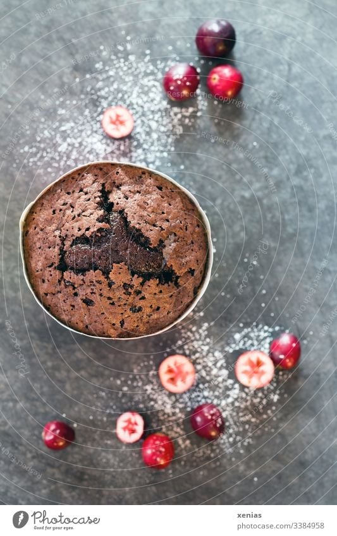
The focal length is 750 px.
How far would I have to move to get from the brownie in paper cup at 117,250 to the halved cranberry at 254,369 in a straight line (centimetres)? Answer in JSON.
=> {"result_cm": 9.7}
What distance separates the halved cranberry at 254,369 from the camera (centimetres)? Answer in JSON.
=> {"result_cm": 36.4}
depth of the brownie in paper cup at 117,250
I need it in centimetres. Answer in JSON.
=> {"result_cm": 31.9}
